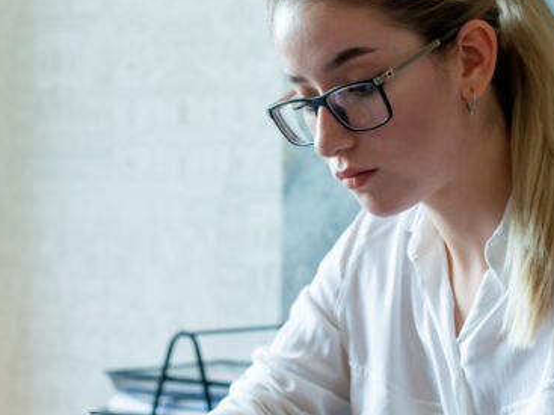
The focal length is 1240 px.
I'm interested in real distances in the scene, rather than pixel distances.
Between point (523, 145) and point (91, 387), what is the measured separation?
5.59 feet

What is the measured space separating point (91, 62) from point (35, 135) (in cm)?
23

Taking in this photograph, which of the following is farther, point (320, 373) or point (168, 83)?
point (168, 83)

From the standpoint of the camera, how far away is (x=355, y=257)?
57.9 inches

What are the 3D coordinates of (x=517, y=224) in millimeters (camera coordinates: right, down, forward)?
(243, 17, 1272)

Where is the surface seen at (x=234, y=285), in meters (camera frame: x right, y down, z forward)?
(-0.09, 0.16, 2.58)

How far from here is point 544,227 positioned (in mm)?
1240

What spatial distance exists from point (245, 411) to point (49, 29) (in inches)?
68.0

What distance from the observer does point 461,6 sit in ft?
4.24

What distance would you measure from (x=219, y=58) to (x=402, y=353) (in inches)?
52.9

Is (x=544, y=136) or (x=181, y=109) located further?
(x=181, y=109)

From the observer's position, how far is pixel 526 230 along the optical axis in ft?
4.12

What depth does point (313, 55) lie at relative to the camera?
4.00ft

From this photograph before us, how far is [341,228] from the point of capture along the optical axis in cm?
218

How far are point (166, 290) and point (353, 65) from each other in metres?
1.54

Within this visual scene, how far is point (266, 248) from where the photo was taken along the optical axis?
2.54 meters

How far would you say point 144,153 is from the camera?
107 inches

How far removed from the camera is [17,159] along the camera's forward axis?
2942mm

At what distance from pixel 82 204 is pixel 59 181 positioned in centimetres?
9

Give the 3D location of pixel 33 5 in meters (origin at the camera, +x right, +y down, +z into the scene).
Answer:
(-0.57, -0.47, 2.91)

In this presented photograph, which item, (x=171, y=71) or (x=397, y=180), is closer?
(x=397, y=180)
